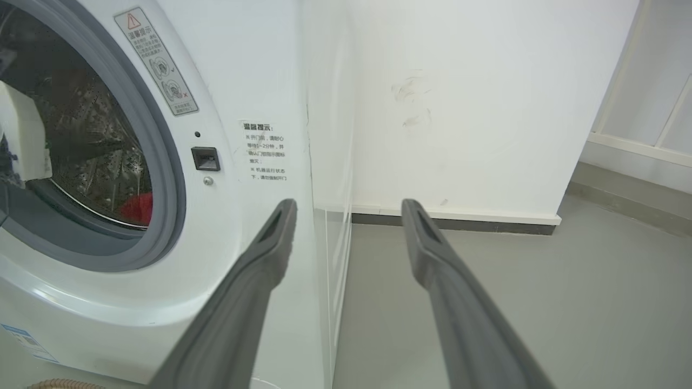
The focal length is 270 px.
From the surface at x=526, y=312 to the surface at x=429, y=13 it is 77.1 cm.
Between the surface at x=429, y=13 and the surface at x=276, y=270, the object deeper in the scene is the surface at x=429, y=13.
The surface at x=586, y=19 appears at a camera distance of 61.7 cm.
